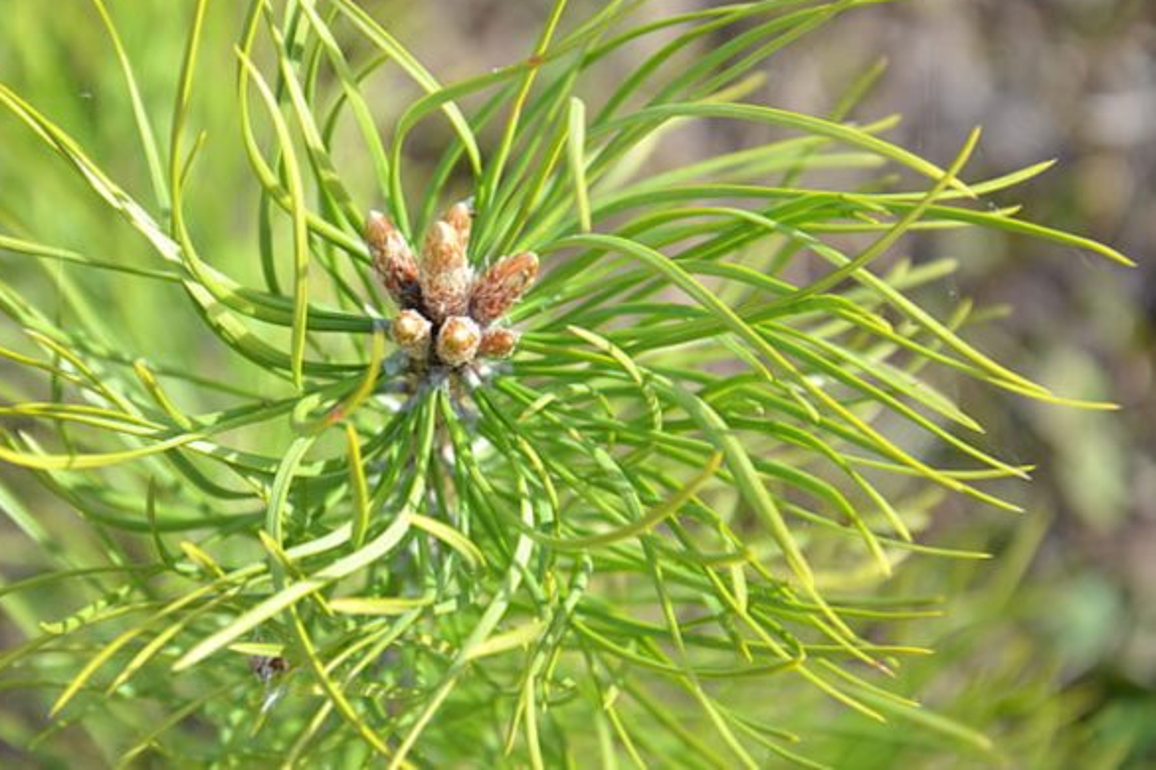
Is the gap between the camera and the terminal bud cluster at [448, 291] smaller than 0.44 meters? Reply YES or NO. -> YES
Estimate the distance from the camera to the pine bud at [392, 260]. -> Roughly 0.189 meters
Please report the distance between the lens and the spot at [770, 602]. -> Roughly 0.181 meters
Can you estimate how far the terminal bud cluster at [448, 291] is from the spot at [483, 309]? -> Roughly 0.004 meters
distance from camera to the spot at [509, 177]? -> Roughly 0.190 meters
